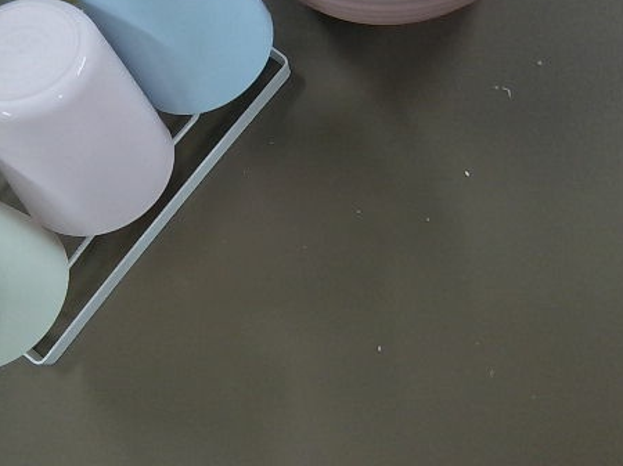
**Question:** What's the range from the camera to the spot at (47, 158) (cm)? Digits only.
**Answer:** 25.0

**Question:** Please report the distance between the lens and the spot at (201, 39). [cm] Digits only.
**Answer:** 27.3

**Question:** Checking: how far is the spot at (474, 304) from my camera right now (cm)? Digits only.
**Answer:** 36.3

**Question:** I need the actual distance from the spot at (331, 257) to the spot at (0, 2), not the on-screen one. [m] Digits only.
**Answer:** 0.216

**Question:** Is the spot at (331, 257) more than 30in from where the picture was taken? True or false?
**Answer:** false

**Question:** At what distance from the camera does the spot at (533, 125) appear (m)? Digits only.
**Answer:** 0.382

